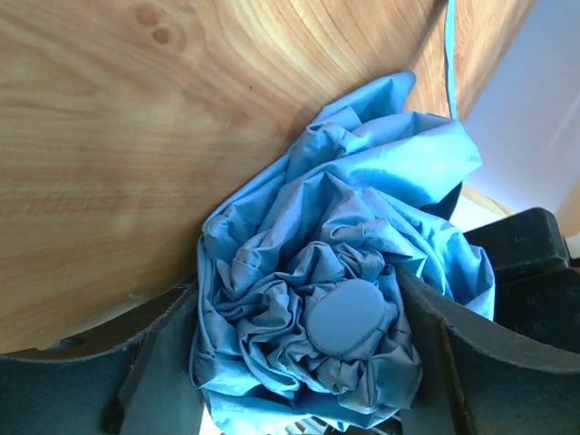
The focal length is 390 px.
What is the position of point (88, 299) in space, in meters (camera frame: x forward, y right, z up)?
(0.100, -0.051, -0.021)

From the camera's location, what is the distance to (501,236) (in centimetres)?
15.5

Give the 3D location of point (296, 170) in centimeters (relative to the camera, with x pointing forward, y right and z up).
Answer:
(13.9, 0.3, 1.6)

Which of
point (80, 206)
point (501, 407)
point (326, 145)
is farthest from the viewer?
point (326, 145)

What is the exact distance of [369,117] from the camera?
171 millimetres

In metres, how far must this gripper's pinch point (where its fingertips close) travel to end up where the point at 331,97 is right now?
0.069

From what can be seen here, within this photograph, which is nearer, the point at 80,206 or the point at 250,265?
the point at 80,206

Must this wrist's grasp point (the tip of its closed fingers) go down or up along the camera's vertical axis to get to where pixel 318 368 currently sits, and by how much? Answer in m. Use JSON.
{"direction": "down", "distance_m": 0.021}

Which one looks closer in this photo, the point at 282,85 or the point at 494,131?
the point at 282,85

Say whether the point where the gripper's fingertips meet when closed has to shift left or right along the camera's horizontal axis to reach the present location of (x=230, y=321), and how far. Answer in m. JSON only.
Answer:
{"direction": "left", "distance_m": 0.022}

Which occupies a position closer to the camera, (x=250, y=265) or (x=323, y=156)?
(x=250, y=265)

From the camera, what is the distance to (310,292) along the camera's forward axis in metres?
0.112

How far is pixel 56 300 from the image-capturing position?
0.299 feet

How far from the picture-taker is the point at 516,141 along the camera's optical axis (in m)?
0.682

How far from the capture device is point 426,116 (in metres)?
0.158

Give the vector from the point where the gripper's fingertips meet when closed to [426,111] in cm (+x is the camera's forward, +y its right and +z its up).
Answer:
(18.6, 11.4, 11.1)

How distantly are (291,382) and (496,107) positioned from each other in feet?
2.381

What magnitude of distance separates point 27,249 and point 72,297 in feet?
0.071

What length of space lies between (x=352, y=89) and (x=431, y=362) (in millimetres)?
121

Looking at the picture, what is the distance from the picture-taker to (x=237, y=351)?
107 mm

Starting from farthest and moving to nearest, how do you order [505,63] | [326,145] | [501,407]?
[505,63] → [326,145] → [501,407]

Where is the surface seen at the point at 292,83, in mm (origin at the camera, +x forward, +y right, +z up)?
(127, 1, 43)

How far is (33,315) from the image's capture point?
88 mm

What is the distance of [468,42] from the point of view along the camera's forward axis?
1.081 ft

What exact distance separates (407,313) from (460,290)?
4.3 centimetres

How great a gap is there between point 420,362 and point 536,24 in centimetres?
76.3
